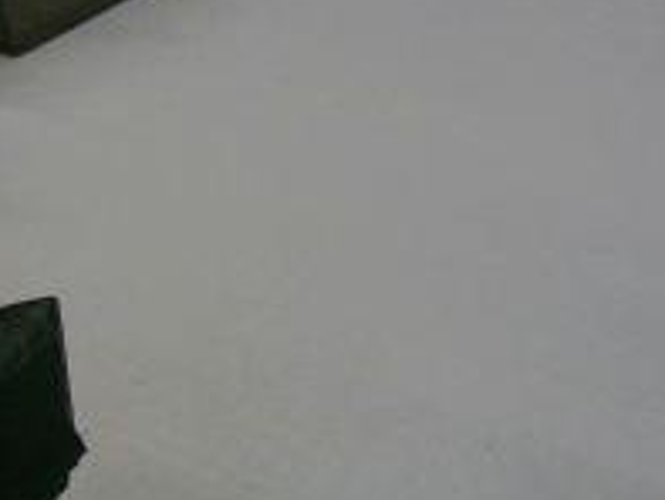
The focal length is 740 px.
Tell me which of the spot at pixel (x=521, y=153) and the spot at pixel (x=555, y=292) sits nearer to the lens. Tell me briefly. The spot at pixel (x=555, y=292) is nearer the lens.
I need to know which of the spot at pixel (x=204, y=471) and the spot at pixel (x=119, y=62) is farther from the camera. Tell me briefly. The spot at pixel (x=119, y=62).
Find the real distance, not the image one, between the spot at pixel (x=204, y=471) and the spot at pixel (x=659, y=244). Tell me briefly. Around 14.8cm.
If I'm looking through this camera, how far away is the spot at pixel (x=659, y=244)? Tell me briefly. Close to 21.8cm.
